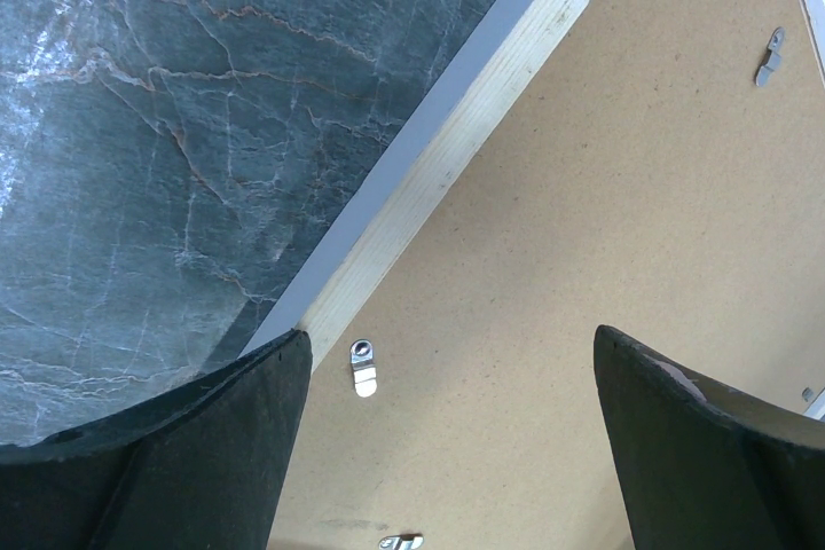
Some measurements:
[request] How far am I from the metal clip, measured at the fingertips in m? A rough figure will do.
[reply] About 0.05 metres
